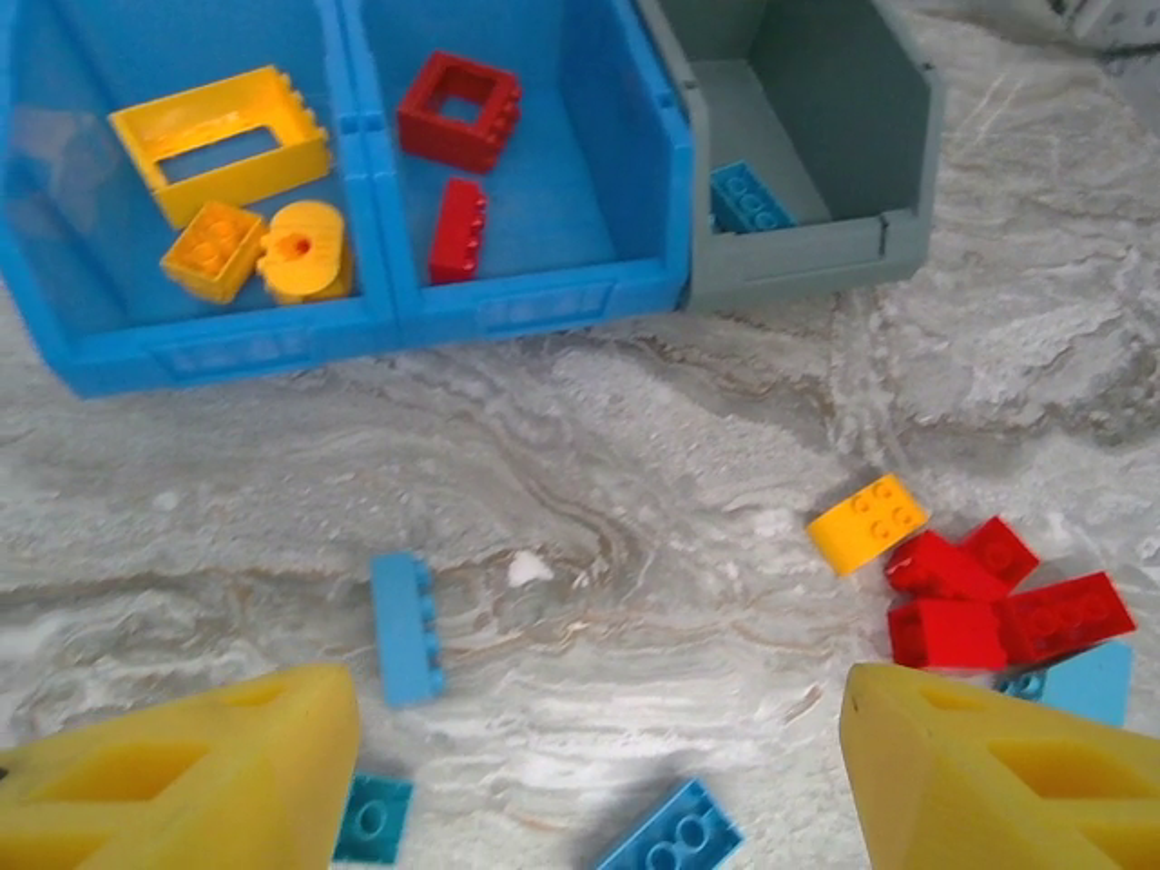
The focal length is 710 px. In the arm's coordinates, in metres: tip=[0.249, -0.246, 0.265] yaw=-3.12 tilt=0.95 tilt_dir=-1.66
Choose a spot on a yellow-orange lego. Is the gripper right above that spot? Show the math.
Yellow-orange lego: pixel (879, 515)
Spot straight below the gripper: (511, 786)
Error right in the picture ≈ 0.184 m
Error up in the picture ≈ 0.127 m
Picture right, in the arm's axes = (cos(yaw), sin(yaw)) = (cos(-3.12), sin(-3.12)) = (-1.000, -0.022)
Picture up, in the arm's axes = (-sin(yaw), cos(yaw)) = (0.022, -1.000)
Move = error right · picture right + error up · picture up = 0.184 · (-1.000, -0.022) + 0.127 · (0.022, -1.000) = (-0.181, -0.131) m
Goal = tip + move = (0.249, -0.246) + (-0.181, -0.131) = (0.068, -0.377) m
Distance to move = √((-0.181)² + (-0.131)²) = 0.223 m
Lined up (within 0.02 m)? 0.223 ≥ 0.02, so no
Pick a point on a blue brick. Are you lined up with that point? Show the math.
Blue brick: pixel (401, 579)
Spot straight below the gripper: (511, 786)
Error right in the picture ≈ -0.053 m
Error up in the picture ≈ 0.081 m
Picture right, in the arm's axes = (cos(yaw), sin(yaw)) = (cos(-3.12), sin(-3.12)) = (-1.000, -0.022)
Picture up, in the arm's axes = (-sin(yaw), cos(yaw)) = (0.022, -1.000)
Move = error right · picture right + error up · picture up = -0.053 · (-1.000, -0.022) + 0.081 · (0.022, -1.000) = (0.055, -0.080) m
Goal = tip + move = (0.249, -0.246) + (0.055, -0.080) = (0.304, -0.326) m
Distance to move = √(0.055² + (-0.080)²) = 0.097 m
Lined up (within 0.02 m)? 0.097 ≥ 0.02, so no
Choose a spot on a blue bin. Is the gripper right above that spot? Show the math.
Blue bin: pixel (589, 185)
Spot straight below the gripper: (511, 786)
Error right in the picture ≈ 0.033 m
Error up in the picture ≈ 0.354 m
Picture right, in the arm's axes = (cos(yaw), sin(yaw)) = (cos(-3.12), sin(-3.12)) = (-1.000, -0.022)
Picture up, in the arm's axes = (-sin(yaw), cos(yaw)) = (0.022, -1.000)
Move = error right · picture right + error up · picture up = 0.033 · (-1.000, -0.022) + 0.354 · (0.022, -1.000) = (-0.025, -0.355) m
Goal = tip + move = (0.249, -0.246) + (-0.025, -0.355) = (0.224, -0.601) m
Distance to move = √((-0.025)² + (-0.355)²) = 0.356 m
Lined up (within 0.02 m)? 0.356 ≥ 0.02, so no
